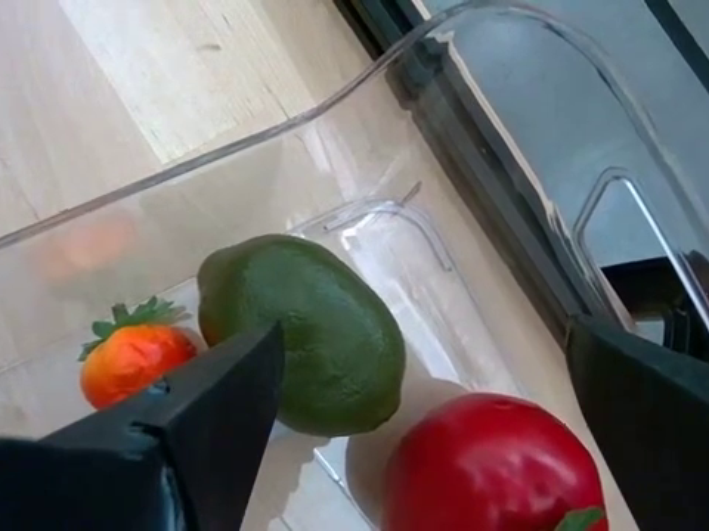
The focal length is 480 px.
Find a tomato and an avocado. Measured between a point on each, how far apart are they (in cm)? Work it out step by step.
Tomato: at (495, 465), depth: about 12.4 cm
Avocado: at (302, 332), depth: about 12.6 cm
Offset across the image: about 6.1 cm
Depth offset = 12.6 - 12.4 = 0.2 cm
Distance = sqrt(offset across the image^2 + depth offset^2) = sqrt(6.1^2 + 0.2^2) = 6.1 cm
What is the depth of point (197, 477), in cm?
6.9
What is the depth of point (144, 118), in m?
0.19
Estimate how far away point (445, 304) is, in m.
0.20
